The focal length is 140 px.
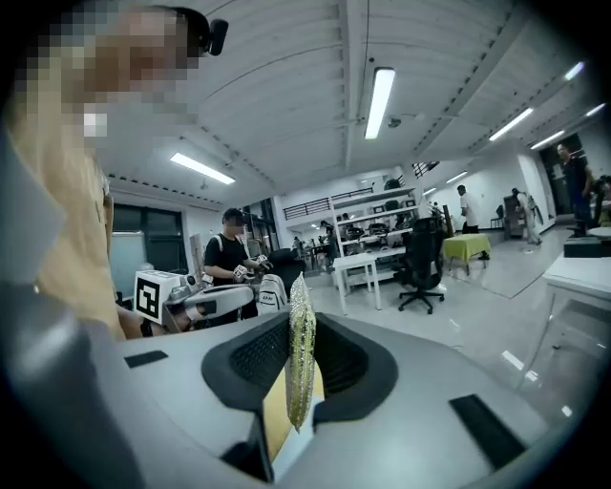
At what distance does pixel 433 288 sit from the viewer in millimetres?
1871

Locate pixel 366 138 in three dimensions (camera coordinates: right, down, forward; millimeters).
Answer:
(967, -1640, 1868)

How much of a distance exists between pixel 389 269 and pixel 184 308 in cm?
361.3

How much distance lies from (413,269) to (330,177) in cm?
298.3

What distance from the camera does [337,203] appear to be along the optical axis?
2.95 meters

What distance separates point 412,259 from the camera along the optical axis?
58.87 inches

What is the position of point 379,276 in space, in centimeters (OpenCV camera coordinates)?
(160.9, 73.8, 284.2)

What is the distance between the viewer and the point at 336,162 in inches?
130.03

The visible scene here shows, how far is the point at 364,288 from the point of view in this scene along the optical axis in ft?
9.20

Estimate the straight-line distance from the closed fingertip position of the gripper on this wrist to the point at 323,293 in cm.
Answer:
325.4

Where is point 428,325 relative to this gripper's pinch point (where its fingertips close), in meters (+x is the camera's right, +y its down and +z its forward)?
(1.389, 0.877, 1.070)

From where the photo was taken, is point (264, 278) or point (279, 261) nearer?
point (264, 278)

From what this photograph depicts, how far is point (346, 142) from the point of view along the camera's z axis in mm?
2318

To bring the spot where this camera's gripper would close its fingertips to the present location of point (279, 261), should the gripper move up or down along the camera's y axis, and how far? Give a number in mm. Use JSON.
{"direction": "down", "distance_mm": 170}

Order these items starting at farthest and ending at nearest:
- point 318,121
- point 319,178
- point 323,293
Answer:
point 319,178, point 323,293, point 318,121

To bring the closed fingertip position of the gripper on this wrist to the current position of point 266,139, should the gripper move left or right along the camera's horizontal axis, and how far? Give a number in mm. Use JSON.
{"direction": "left", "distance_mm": 643}

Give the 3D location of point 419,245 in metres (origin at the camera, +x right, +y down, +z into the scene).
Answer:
(1.336, 0.043, 1.410)

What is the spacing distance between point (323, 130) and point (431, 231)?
227.6 centimetres

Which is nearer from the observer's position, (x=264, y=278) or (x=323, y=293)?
(x=264, y=278)

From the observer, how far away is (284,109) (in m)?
1.56

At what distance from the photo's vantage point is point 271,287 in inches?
50.58

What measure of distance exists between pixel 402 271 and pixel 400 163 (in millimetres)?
2984

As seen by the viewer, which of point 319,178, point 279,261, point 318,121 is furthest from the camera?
point 319,178

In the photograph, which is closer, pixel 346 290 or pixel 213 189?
pixel 346 290

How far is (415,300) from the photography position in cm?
174.7

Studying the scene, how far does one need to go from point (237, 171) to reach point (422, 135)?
4.18 m

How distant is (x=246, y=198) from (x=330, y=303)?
3.70 m
